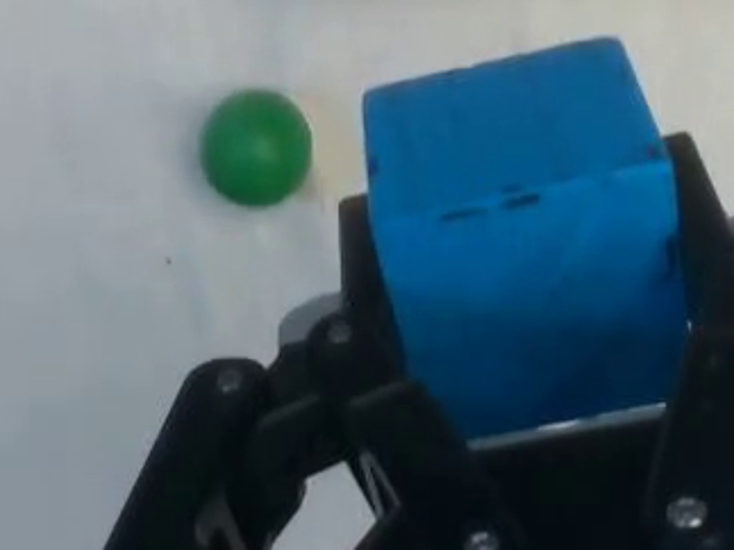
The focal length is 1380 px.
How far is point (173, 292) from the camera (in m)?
0.583
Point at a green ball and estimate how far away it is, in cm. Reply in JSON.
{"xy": [257, 135], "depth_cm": 50.9}
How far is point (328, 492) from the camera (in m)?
0.629
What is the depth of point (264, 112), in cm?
51.0
